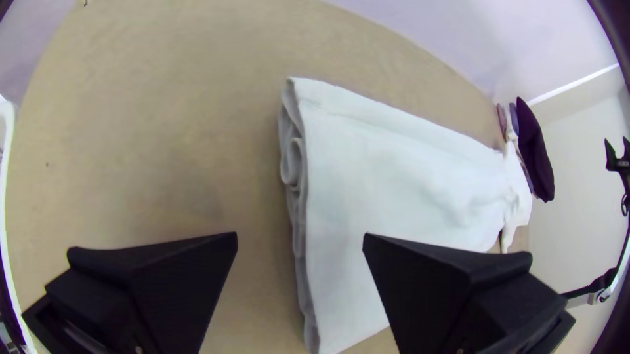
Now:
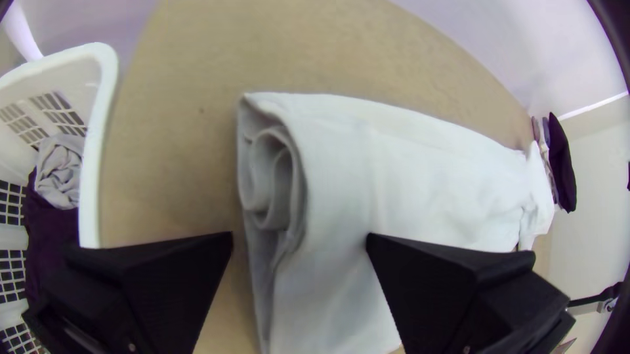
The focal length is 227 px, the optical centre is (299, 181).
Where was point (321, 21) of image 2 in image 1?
[167, 35]
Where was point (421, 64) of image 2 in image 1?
[308, 55]
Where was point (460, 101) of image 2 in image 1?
[374, 94]
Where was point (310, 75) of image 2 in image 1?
[131, 106]
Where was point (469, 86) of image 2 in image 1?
[396, 73]
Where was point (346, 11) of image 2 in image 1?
[206, 14]
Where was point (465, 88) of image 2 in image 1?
[388, 76]
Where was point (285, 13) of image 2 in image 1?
[129, 39]
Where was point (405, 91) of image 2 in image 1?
[266, 95]
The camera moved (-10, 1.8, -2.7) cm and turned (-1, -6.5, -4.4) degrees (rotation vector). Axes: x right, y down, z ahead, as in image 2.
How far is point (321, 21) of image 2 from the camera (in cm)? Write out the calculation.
Match in image 1: (167, 35)
Lens distortion: too large to triangulate
Estimated depth ≈ 16.5 cm
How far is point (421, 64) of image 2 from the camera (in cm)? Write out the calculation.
Match in image 1: (308, 55)
Lens distortion: too large to triangulate
Estimated depth ≈ 20.3 cm
